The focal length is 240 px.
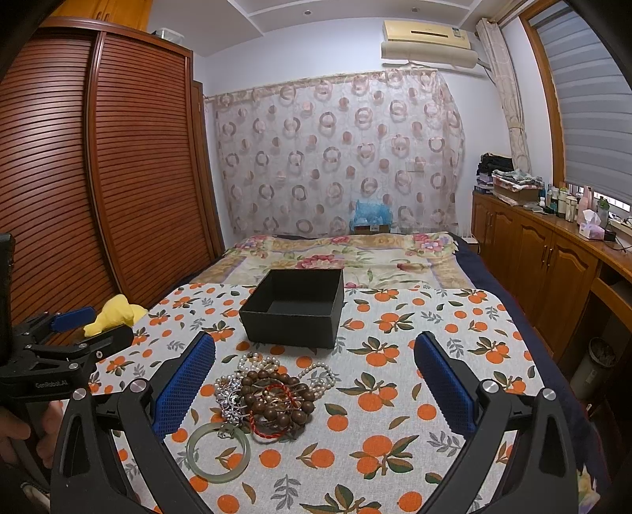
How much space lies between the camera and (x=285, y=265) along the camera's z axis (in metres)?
1.322

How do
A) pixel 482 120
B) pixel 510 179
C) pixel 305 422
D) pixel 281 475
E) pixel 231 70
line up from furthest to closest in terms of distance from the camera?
pixel 231 70 > pixel 482 120 > pixel 510 179 > pixel 305 422 > pixel 281 475

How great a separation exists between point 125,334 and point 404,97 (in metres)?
2.330

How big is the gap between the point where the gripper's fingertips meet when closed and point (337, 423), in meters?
0.150

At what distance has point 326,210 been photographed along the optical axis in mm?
2209

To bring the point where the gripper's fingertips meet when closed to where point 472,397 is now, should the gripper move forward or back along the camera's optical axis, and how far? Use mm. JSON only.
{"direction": "back", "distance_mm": 71}

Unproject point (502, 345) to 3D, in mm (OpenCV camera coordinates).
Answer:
(262, 110, 252)

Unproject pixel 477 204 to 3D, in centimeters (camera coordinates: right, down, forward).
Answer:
(147.3, -56.2, 179.4)

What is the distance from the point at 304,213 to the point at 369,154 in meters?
0.809

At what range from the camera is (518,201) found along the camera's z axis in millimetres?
1183

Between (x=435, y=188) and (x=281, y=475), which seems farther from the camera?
(x=435, y=188)

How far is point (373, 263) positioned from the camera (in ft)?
3.968

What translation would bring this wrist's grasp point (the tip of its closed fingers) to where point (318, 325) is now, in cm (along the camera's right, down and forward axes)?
(0.4, 3.6, 16.8)

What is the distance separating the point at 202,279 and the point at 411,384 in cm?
105.8

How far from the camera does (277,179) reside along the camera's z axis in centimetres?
216.1

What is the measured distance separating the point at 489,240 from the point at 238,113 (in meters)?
2.545

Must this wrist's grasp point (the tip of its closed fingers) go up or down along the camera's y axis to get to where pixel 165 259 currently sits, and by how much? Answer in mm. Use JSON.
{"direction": "up", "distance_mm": 71}

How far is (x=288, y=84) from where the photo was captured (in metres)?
1.763

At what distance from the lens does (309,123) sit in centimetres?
190.3

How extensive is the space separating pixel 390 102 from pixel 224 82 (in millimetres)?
1642

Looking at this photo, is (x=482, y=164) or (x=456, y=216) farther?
(x=456, y=216)

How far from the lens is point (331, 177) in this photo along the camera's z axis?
2079mm

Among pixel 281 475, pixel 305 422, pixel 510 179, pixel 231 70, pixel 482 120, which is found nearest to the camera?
pixel 281 475

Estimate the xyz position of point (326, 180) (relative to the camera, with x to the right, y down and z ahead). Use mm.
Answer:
(105, -779, 2096)

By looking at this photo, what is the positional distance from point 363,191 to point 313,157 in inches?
21.46

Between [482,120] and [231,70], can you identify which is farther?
[231,70]

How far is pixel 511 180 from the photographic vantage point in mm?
1173
